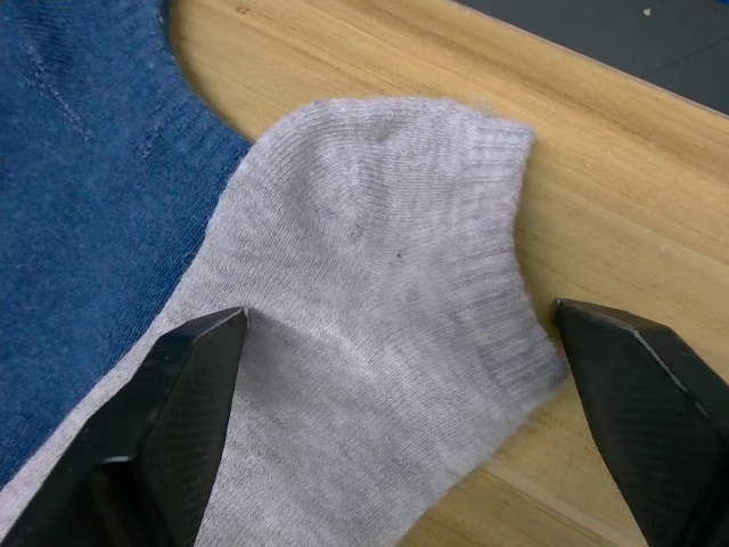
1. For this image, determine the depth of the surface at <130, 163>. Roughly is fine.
0.11 metres.
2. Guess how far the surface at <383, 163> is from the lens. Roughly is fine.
0.11 metres.
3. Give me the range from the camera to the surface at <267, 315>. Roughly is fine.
0.10 metres.
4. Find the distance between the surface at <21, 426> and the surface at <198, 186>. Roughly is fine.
0.07 metres.
